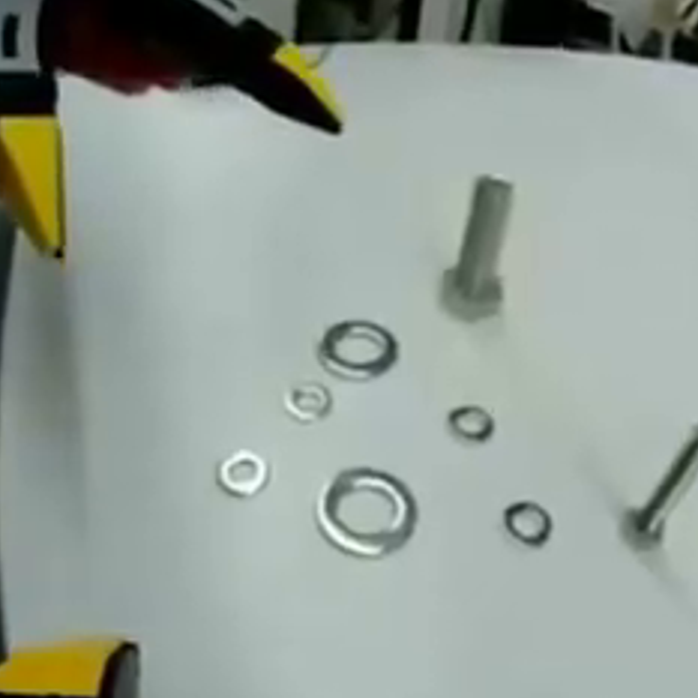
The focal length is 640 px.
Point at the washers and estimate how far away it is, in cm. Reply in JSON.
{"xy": [369, 510], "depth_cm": 22.5}
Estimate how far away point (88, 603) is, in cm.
18.2
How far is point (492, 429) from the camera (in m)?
0.260
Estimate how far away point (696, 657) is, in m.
0.195
